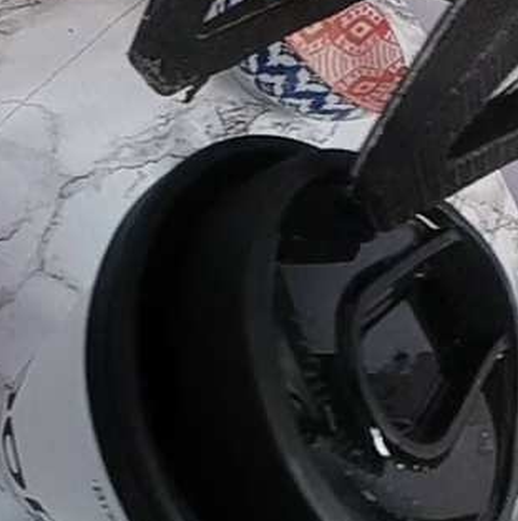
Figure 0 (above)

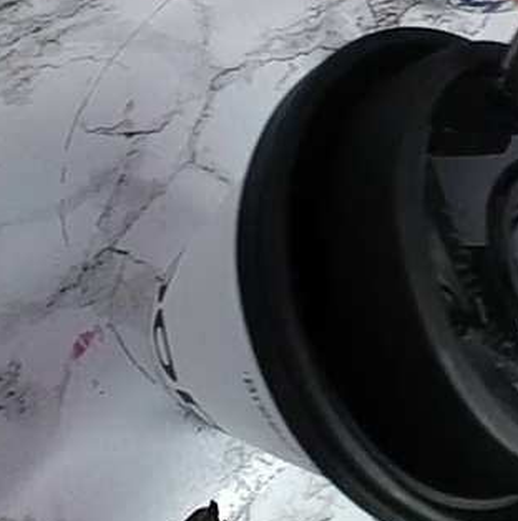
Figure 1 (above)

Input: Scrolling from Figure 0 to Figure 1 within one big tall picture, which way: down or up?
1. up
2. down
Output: 2. down
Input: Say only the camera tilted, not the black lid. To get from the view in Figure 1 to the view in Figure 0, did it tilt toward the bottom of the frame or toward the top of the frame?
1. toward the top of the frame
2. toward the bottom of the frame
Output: 1. toward the top of the frame
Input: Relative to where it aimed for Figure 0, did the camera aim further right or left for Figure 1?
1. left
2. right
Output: 1. left
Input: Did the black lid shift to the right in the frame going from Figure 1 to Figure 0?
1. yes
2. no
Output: 2. no
